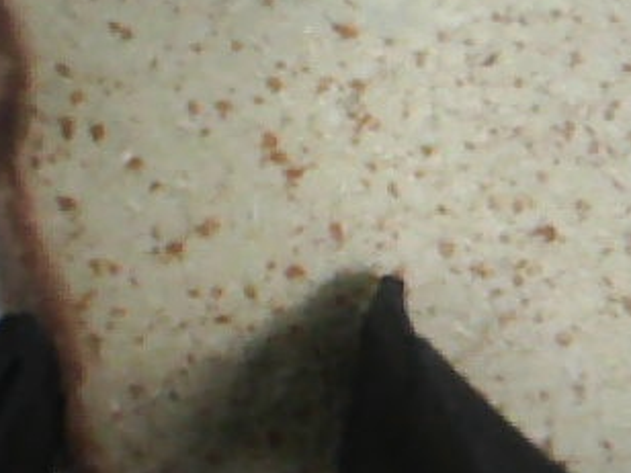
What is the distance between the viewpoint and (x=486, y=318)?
5.23 inches

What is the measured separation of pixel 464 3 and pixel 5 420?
7.9 centimetres

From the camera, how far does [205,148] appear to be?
119 mm

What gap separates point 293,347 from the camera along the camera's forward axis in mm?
122

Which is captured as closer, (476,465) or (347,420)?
(476,465)

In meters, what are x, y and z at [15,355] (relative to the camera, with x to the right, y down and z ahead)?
(-0.032, 0.013, 0.105)

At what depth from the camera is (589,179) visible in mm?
140

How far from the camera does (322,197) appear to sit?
4.90 inches

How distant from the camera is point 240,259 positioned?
12.0cm

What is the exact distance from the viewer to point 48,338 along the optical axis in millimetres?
112

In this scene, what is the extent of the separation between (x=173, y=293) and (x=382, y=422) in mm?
28

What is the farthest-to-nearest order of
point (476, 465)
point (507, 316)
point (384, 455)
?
point (507, 316)
point (384, 455)
point (476, 465)

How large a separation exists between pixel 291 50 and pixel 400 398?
4.4 cm

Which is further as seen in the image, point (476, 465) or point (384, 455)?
point (384, 455)

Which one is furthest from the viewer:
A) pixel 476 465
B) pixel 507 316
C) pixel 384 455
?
pixel 507 316

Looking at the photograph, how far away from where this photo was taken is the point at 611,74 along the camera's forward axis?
143 millimetres

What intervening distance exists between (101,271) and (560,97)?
67mm

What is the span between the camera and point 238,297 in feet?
0.393

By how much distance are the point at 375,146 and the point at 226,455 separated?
42 millimetres

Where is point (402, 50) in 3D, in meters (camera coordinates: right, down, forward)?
(0.011, -0.024, 0.130)

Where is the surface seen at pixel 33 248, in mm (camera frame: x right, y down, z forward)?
(-32, 1, 112)

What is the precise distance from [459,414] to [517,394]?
3.7 cm

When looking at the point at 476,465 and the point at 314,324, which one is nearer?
the point at 476,465
